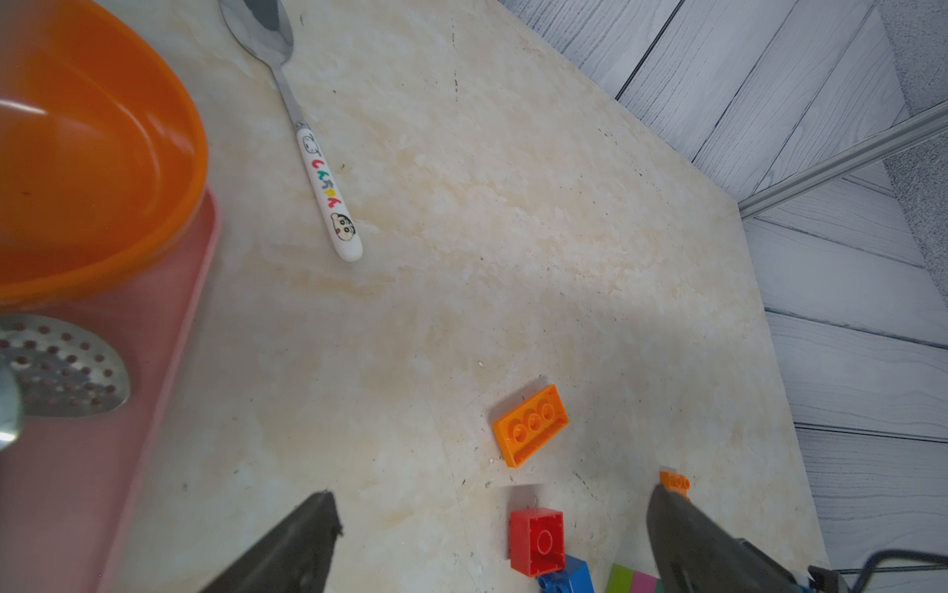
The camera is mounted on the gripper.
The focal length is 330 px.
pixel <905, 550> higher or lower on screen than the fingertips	lower
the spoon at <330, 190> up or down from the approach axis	up
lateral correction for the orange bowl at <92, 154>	left: 17.1 cm
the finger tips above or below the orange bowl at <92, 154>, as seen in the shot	below
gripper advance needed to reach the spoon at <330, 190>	15.2 cm
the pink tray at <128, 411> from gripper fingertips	15.7 cm
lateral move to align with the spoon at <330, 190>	left: 9.5 cm
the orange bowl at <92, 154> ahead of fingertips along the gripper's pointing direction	9.7 cm
